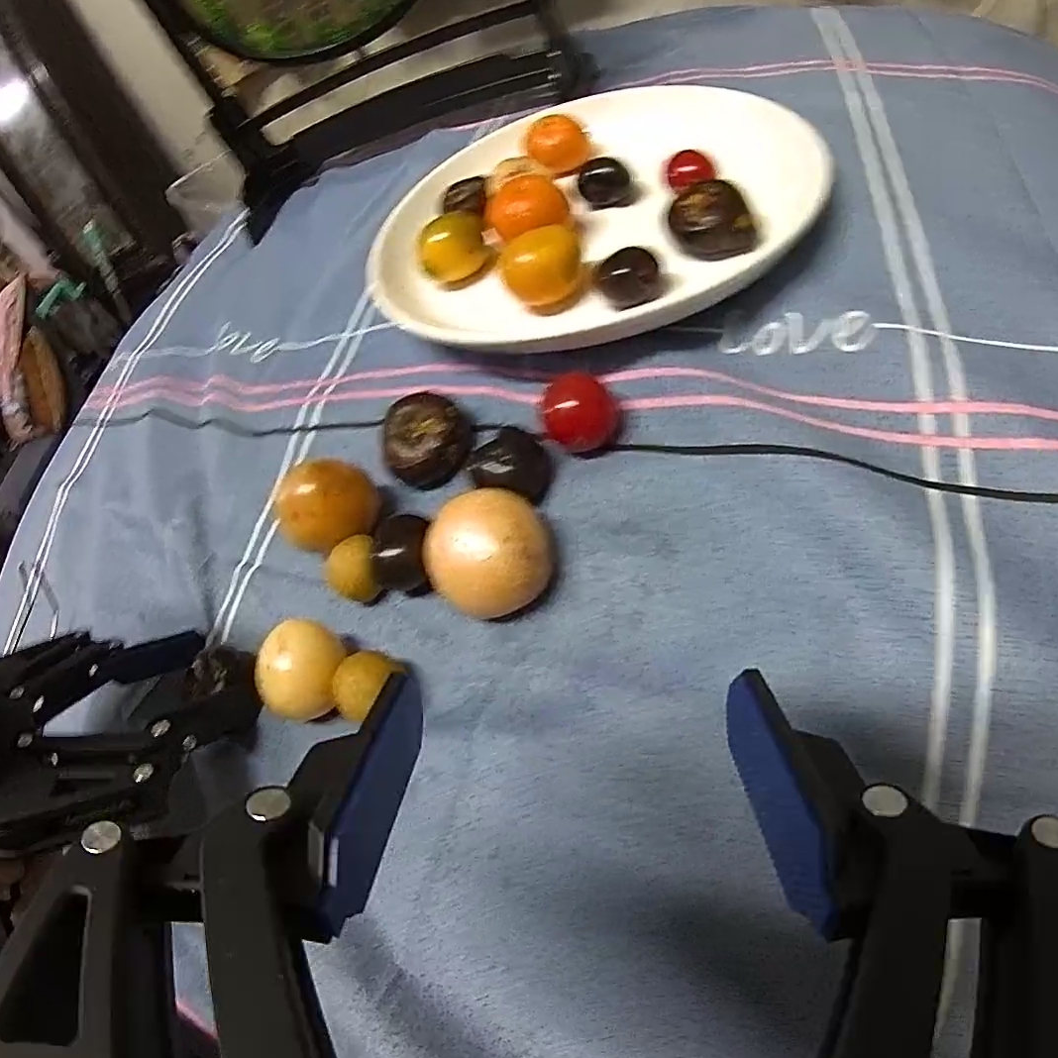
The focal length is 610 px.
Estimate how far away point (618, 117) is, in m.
0.343
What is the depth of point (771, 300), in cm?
24.7
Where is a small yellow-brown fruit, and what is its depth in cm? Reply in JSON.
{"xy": [296, 661], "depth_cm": 20.0}
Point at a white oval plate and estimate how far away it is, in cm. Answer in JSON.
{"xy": [759, 143], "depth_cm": 29.1}
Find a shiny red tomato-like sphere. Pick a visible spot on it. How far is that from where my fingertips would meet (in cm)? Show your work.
Where the fingertips would meet: at (583, 696), depth ~ 12.9 cm
Shiny red tomato-like sphere: at (577, 406), depth ~ 22.5 cm
Forward = object depth - fingertip depth = 22.5 - 12.9 = 9.6 cm
Right of the fingertips ~ -0.2 cm
Down from the fingertips ~ -8.2 cm
Total distance = sqrt(forward**2 + right**2 + down**2) = sqrt(9.6**2 + (-0.2)**2 + (-8.2)**2) = 12.6 cm
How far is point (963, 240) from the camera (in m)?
0.221
